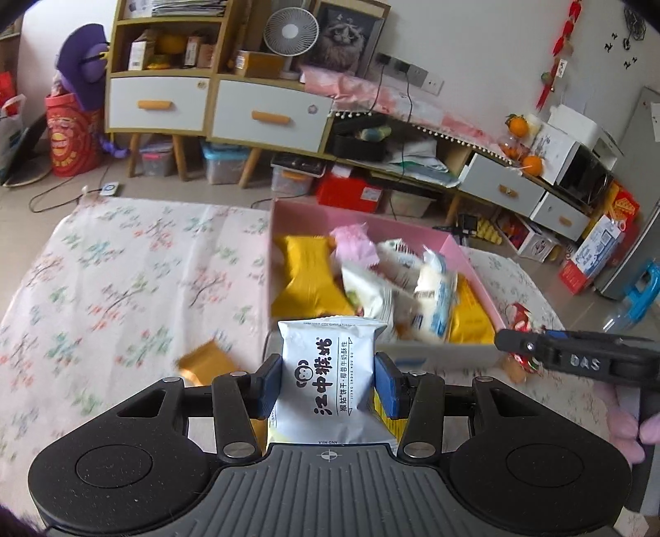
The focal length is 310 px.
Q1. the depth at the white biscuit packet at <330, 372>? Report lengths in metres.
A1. ~0.133 m

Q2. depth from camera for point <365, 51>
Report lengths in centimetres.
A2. ~92.1 cm

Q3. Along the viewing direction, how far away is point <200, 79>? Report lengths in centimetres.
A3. ~72.2 cm

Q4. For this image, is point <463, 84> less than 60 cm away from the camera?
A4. No

